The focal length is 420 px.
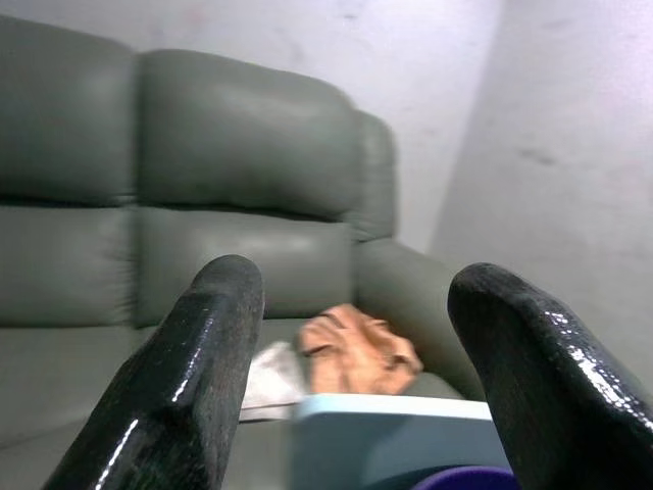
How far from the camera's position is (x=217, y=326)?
2.67 inches

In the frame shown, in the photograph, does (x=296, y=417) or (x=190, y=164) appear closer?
(x=296, y=417)

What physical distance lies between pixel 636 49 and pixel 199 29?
1.072 meters

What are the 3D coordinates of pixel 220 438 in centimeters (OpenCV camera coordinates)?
(-1.9, 3.3, 7.0)

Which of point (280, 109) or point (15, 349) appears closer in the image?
point (15, 349)

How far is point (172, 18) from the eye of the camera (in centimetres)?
101.3

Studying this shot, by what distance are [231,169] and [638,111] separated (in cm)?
96.3

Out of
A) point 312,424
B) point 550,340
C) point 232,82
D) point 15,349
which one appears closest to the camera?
point 550,340

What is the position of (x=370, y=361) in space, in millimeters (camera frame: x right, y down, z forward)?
(79, 227, 808)

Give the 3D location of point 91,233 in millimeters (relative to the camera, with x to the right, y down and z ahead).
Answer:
(-478, -25, 822)

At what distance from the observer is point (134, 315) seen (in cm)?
84.7

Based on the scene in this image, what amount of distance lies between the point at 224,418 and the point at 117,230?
2.888 ft

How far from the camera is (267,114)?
0.914 m

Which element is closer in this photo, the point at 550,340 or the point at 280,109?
the point at 550,340

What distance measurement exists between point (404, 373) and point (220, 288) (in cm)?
76.1

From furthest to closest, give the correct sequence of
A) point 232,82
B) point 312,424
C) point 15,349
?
point 232,82 → point 15,349 → point 312,424

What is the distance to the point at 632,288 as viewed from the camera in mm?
947

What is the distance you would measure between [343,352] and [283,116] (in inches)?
20.89

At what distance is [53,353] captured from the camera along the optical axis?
0.742 m

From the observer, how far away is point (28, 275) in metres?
0.775

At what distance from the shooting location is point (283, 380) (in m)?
0.741

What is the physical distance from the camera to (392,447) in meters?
0.415

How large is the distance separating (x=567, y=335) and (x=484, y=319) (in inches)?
0.84
